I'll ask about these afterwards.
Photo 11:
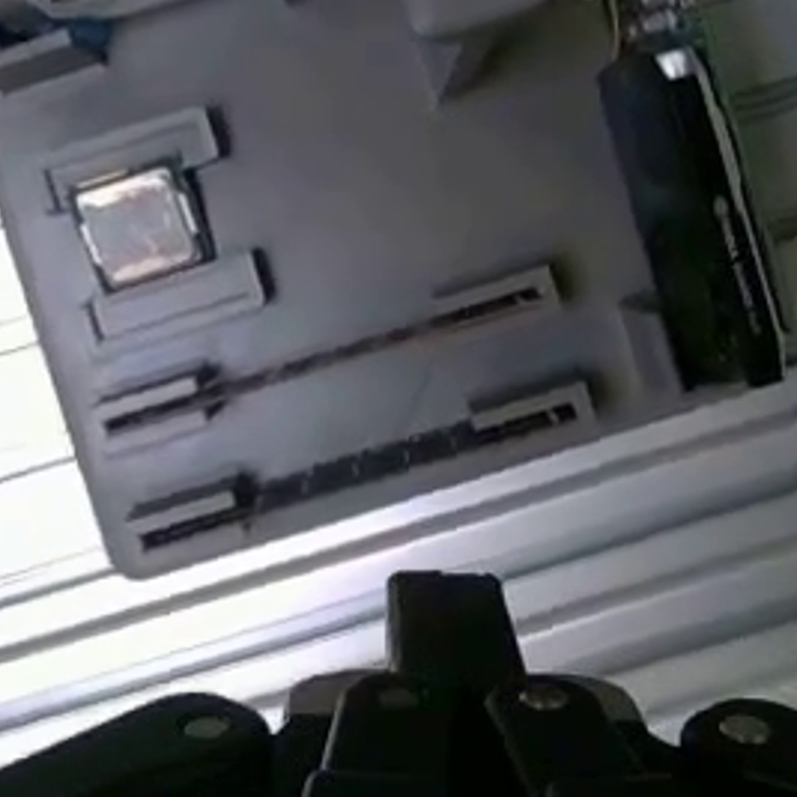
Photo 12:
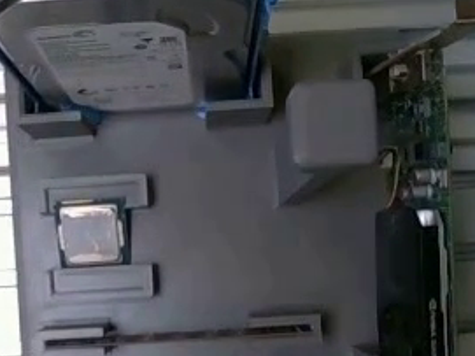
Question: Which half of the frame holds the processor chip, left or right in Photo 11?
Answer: Left

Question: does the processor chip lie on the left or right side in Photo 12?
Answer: Left

